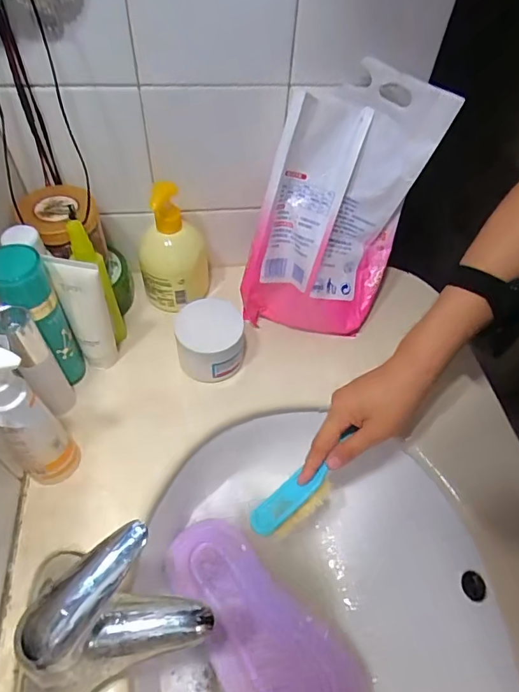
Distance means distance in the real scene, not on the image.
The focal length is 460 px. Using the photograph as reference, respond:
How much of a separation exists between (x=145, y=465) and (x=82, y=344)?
0.492ft

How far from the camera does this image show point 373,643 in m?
0.496

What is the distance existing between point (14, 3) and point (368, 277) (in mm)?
440

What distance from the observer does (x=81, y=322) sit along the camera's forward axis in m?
0.481

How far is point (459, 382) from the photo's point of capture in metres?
0.572

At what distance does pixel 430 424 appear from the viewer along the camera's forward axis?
52.9 cm

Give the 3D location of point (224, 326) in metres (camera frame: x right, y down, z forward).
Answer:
(-0.039, -0.022, 0.511)

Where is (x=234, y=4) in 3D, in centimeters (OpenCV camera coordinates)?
(-2.0, -26.3, 35.1)

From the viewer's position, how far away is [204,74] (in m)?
0.452

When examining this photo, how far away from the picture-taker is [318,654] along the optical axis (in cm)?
45.1

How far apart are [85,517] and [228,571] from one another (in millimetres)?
162

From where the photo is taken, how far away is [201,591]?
1.551 feet

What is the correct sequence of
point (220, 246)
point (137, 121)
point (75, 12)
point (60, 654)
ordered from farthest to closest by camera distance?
point (220, 246) → point (137, 121) → point (75, 12) → point (60, 654)

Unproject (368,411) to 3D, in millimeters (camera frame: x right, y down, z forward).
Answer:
(107, 64, 451)

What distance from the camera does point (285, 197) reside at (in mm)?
514

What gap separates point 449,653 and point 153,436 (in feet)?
1.259

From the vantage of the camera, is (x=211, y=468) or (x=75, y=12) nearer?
(x=75, y=12)

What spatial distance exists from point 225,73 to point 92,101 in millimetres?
137

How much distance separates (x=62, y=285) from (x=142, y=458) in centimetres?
19.6

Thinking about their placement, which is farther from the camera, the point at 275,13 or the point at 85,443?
the point at 85,443

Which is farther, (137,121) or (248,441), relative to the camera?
(248,441)

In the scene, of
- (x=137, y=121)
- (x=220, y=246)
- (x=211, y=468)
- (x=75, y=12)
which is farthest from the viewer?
(x=220, y=246)

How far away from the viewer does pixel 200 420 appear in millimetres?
514
